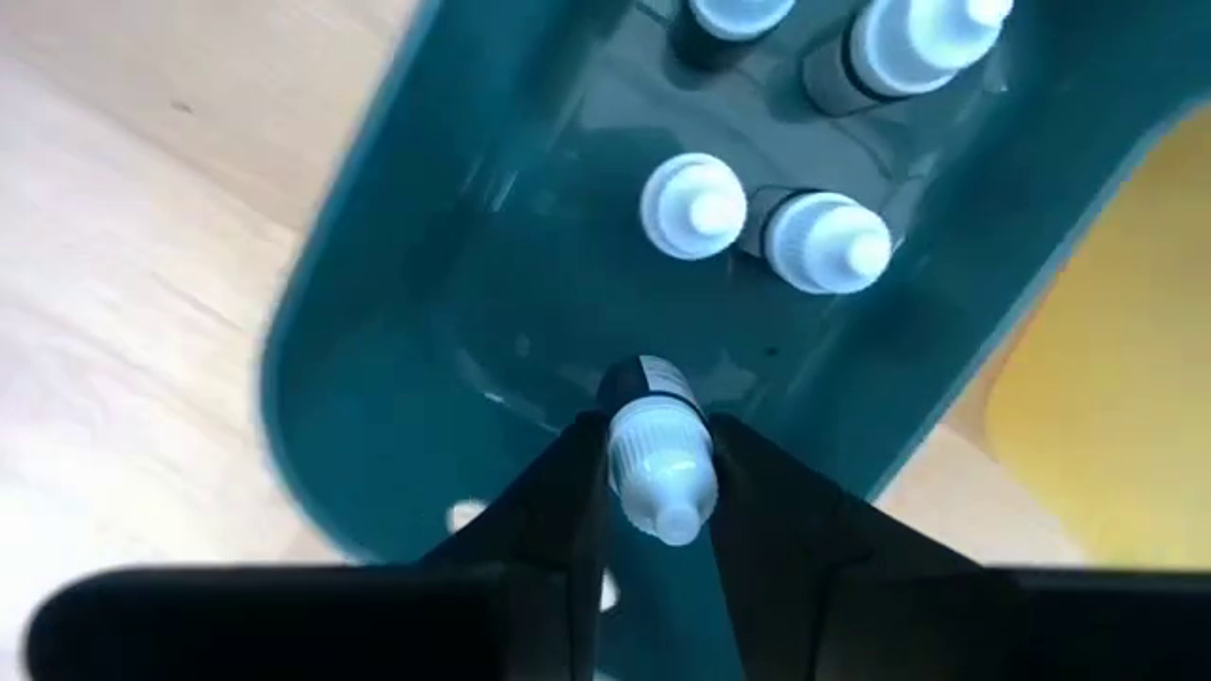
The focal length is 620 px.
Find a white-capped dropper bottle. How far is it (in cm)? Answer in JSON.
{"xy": [657, 443], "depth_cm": 9.0}
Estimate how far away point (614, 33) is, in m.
0.13
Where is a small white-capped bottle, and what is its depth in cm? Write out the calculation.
Position in the image: (822, 243)
Opposite edges: (791, 283), (852, 201)
Apparent size = sqrt((852 - 791)^2 + (283 - 201)^2) = 102 px
True size ≈ 1.6 cm
Depth = focal length * true size / apparent size = 620 * 1.6 / 102 = 9.7 cm
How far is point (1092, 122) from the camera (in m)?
0.11
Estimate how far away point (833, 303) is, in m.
0.14
